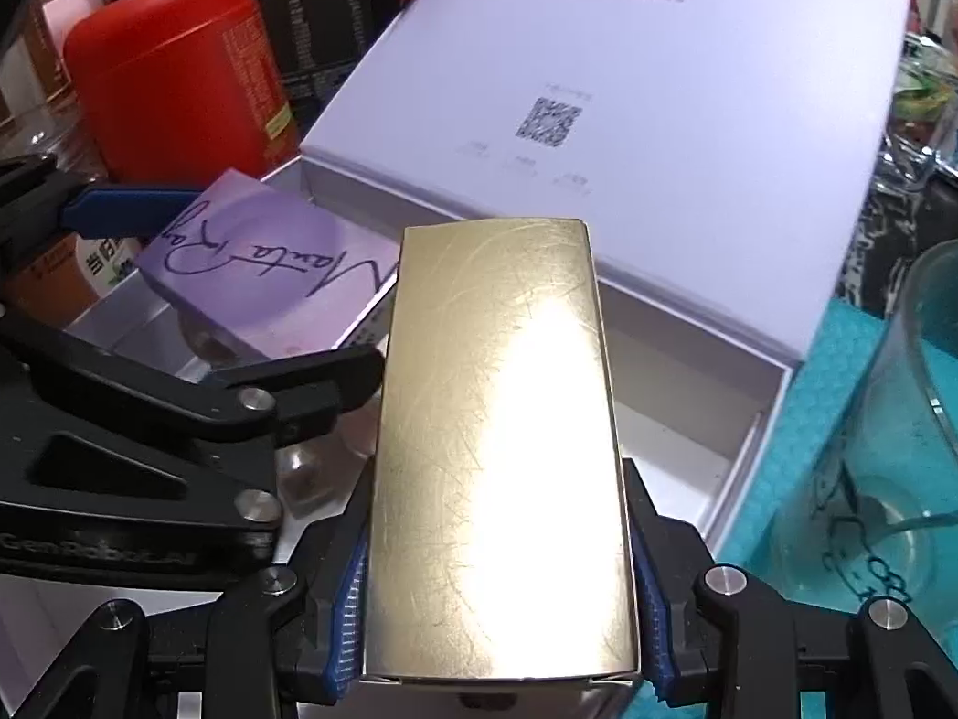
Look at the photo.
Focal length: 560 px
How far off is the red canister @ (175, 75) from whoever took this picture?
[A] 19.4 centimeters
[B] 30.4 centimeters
[A]

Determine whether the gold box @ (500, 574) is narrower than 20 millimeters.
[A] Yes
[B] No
[B]

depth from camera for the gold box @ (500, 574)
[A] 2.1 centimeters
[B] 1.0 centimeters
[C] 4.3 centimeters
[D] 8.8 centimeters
[D]

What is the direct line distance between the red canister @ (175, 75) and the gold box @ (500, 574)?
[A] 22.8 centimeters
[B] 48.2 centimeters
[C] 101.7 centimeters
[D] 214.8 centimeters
[A]

